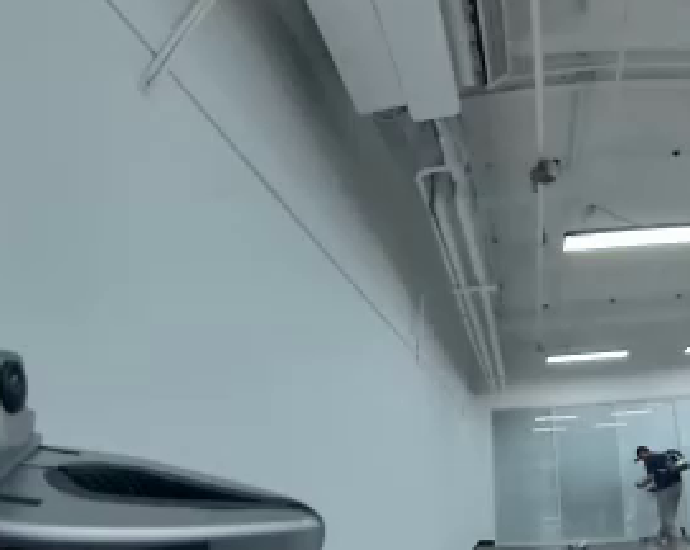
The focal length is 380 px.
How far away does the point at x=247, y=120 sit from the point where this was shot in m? 1.44
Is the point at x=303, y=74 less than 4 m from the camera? Yes.
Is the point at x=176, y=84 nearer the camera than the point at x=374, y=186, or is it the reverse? point at x=176, y=84
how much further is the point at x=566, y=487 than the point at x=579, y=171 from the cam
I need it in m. 1.45
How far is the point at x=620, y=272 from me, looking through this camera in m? 3.97
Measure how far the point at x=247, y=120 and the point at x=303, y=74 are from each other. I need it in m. 0.62
